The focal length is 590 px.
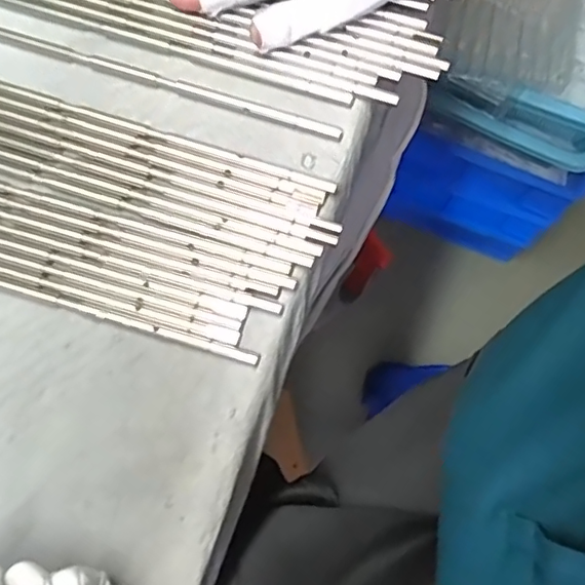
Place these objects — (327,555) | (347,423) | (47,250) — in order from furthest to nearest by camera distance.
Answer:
(347,423), (327,555), (47,250)

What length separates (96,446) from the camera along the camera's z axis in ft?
1.08

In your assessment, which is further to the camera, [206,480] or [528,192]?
[528,192]

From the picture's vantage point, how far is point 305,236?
34.8cm

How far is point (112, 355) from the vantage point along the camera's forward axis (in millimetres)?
340

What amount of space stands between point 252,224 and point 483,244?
2.617ft

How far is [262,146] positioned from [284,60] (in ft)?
0.19

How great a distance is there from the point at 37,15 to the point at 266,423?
300mm

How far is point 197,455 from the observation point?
1.056ft

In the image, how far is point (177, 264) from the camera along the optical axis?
0.35 metres

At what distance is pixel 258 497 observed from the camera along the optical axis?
16.52 inches

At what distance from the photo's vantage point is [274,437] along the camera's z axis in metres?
0.95

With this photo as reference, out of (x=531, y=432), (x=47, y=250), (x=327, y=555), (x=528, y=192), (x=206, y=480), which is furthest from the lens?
(x=528, y=192)

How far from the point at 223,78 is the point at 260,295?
14.2 centimetres

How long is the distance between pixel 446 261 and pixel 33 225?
0.88m

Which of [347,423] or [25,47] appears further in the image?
[347,423]

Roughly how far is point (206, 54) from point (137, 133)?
0.223 feet

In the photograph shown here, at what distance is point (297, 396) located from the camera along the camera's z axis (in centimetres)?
101.3

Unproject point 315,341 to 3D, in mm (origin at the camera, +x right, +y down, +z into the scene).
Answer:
(42, 89, 1070)

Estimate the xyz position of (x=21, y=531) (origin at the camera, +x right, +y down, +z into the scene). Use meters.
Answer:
(-0.148, 0.131, 0.320)

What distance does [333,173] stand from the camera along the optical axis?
361 mm

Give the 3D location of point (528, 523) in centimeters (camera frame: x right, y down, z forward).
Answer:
(9.0, 8.8, 22.2)
